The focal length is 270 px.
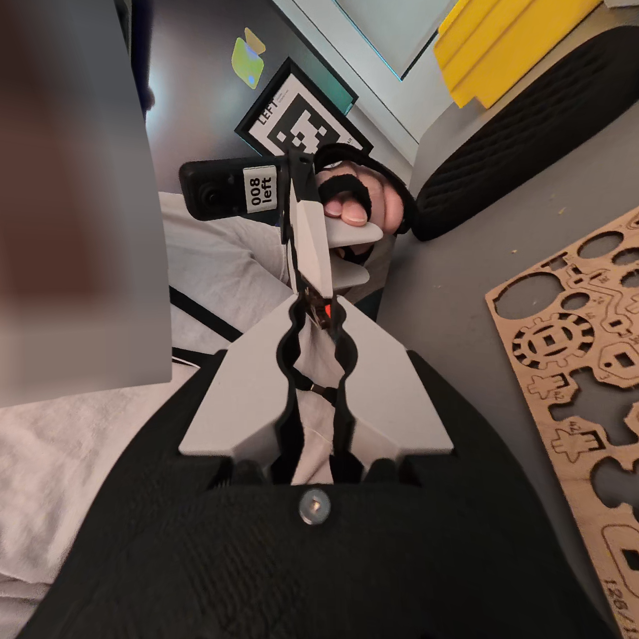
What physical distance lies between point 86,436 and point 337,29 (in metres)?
2.925

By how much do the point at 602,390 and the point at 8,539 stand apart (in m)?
0.315

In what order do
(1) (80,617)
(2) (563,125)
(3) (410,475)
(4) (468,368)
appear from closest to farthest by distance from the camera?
(1) (80,617) < (3) (410,475) < (4) (468,368) < (2) (563,125)

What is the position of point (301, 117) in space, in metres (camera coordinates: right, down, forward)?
(-0.049, -0.542, 0.721)

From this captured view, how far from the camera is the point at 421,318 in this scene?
209 millimetres

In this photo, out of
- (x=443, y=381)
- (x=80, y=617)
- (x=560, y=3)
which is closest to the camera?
(x=80, y=617)

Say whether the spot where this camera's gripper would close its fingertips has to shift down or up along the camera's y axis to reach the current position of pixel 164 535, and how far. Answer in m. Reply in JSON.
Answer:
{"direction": "down", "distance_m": 0.050}

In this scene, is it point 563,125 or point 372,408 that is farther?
point 563,125

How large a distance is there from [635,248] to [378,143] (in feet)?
8.699

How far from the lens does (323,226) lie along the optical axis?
0.507 feet

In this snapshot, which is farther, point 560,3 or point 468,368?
point 560,3

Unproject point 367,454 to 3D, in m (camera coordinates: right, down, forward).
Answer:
(0.012, 0.035, 0.070)

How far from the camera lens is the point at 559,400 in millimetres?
103

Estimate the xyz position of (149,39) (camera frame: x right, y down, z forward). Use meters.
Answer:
(-0.759, -1.247, 1.195)

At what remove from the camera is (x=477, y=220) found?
224mm

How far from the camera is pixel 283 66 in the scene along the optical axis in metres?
0.685

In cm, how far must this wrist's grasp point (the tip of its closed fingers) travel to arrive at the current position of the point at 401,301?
12.2

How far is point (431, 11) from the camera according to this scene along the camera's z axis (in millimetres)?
1876

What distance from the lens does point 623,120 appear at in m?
0.160

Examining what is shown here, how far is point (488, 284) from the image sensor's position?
0.568 ft

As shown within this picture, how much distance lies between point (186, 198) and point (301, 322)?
0.168 m

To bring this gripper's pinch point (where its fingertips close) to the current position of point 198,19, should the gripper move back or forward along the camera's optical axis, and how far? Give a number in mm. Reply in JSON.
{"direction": "forward", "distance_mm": 937}

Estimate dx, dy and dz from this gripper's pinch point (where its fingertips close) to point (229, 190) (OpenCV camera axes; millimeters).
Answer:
(-75, -96, 75)

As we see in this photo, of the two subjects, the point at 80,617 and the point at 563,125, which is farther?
the point at 563,125

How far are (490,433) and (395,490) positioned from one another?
32mm

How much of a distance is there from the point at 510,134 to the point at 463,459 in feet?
0.900

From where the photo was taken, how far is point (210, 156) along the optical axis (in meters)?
1.492
